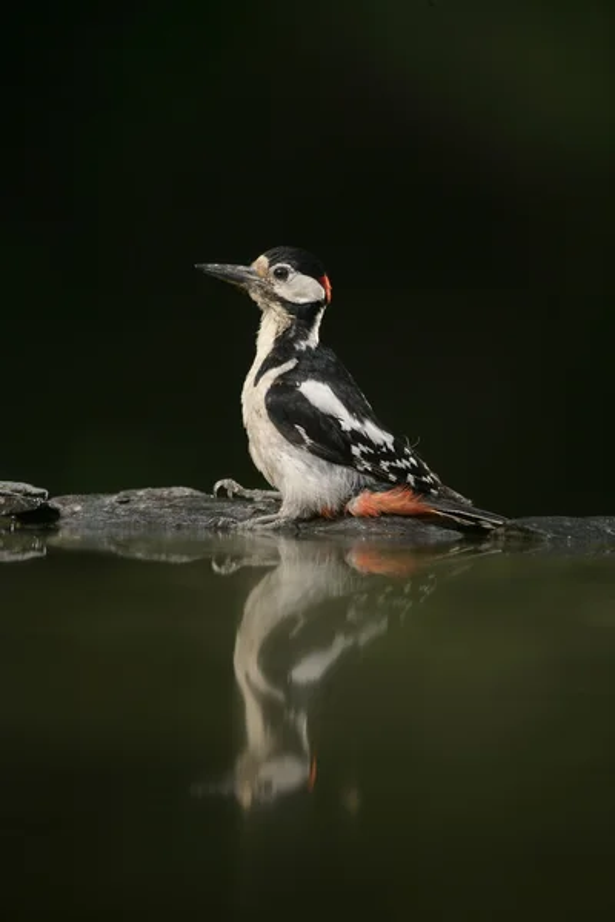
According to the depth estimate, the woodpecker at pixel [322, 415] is 87.8 centimeters from the camera.
